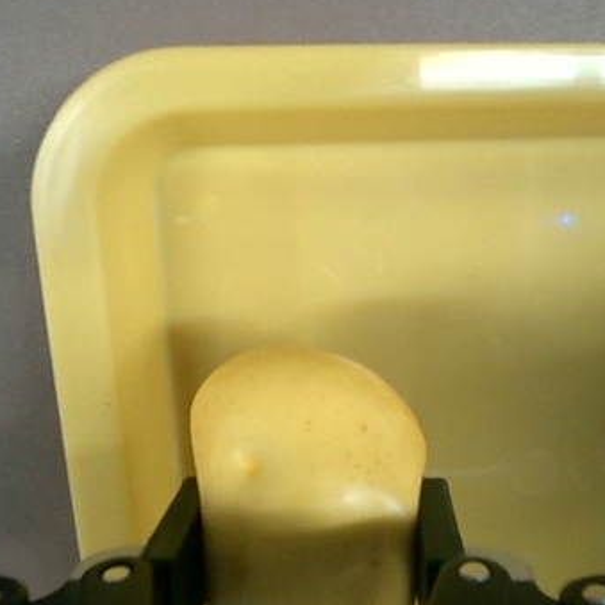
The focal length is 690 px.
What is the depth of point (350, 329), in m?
0.206
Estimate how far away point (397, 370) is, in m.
0.212
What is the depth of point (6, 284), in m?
0.191
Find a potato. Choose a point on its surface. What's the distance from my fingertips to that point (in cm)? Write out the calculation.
Where the fingertips would meet: pixel (315, 545), depth: about 16.4 cm
Potato: pixel (306, 473), depth: about 13.2 cm
Forward = object depth - fingertip depth = 13.2 - 16.4 = -3.2 cm
Right of the fingertips: about 0.0 cm
Down from the fingertips: about -2.6 cm
Distance = sqrt(forward^2 + right^2 + down^2) = sqrt((-3.2)^2 + 0.0^2 + (-2.6)^2) = 4.1 cm
